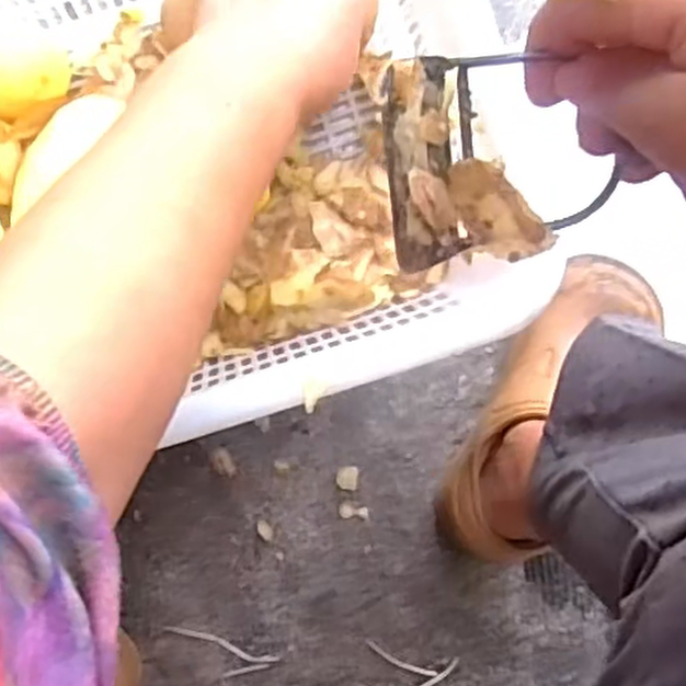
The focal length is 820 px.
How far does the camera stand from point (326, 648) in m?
0.705

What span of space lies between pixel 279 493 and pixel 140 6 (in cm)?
40.8

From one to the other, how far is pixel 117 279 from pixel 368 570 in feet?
1.689

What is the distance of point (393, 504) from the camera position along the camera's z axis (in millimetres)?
712

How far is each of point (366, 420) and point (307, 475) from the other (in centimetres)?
6.8

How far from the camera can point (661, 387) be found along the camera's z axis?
1.500ft

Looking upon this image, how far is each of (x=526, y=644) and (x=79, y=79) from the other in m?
0.573

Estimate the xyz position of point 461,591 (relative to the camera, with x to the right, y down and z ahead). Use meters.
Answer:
(0.095, 0.207, 0.724)

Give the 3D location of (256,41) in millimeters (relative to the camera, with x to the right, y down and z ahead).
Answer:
(-38, -131, 349)

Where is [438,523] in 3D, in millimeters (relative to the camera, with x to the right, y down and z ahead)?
(76, 149, 714)

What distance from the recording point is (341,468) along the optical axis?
0.705 metres

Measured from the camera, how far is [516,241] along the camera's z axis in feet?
0.823

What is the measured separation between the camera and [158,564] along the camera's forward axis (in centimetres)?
69.6

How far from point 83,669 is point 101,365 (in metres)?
0.082

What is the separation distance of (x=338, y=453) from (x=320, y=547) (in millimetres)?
80

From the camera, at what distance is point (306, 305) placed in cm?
44.8

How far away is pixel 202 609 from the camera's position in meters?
0.695

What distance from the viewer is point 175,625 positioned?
2.276ft
